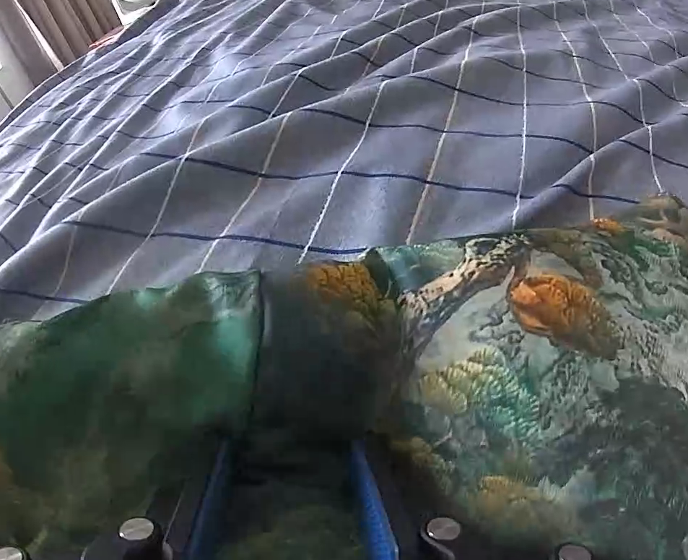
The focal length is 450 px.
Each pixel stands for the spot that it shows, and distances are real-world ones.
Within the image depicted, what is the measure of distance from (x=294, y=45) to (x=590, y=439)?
47.2cm

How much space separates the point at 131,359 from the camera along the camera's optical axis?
0.115m

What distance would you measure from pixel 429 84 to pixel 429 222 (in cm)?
13.7

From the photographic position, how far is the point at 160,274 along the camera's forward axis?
223 millimetres

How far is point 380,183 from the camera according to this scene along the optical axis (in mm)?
244

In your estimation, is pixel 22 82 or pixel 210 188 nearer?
pixel 210 188

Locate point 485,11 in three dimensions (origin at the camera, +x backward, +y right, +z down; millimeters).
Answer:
(-448, 179, -325)

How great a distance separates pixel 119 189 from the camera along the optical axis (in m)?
0.247

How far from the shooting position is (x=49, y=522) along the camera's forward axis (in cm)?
9.6

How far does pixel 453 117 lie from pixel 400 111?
1.40 inches

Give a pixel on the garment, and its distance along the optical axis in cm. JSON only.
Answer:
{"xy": [548, 405], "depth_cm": 10.4}

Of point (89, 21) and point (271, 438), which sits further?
point (89, 21)

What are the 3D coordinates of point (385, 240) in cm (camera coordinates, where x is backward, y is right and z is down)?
(-22.0, 2.1, -2.0)

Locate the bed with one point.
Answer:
(368, 80)

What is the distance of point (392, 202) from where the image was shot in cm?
23.4

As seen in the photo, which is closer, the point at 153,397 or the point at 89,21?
the point at 153,397

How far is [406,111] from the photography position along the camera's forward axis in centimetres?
28.1

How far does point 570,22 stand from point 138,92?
526 millimetres

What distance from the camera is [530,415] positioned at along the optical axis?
0.342ft
